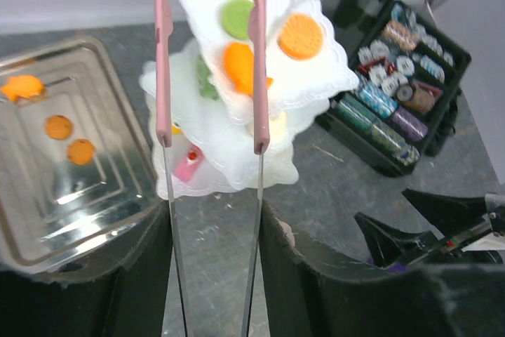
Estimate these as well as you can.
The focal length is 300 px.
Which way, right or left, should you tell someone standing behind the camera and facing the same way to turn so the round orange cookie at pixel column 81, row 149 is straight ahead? left
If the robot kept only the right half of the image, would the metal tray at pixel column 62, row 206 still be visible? no
